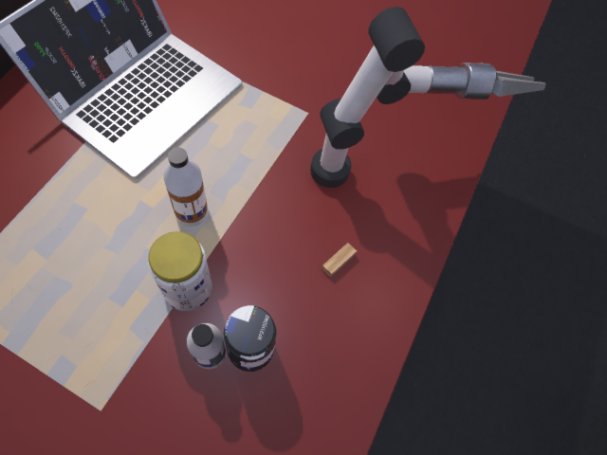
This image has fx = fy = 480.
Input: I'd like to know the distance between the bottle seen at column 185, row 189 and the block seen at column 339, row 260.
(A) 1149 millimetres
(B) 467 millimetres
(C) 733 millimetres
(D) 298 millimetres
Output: D
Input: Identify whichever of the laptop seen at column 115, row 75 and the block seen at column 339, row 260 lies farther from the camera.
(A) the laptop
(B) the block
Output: A
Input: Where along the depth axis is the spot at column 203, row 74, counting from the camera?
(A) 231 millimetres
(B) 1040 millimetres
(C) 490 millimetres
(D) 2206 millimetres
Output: B
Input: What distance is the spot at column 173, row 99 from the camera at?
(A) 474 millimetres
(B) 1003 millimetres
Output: B
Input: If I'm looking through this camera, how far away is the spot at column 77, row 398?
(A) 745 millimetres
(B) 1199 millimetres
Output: A
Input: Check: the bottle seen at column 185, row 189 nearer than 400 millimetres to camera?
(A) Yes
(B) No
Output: B
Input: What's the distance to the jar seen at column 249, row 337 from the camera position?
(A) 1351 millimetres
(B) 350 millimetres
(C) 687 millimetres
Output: C
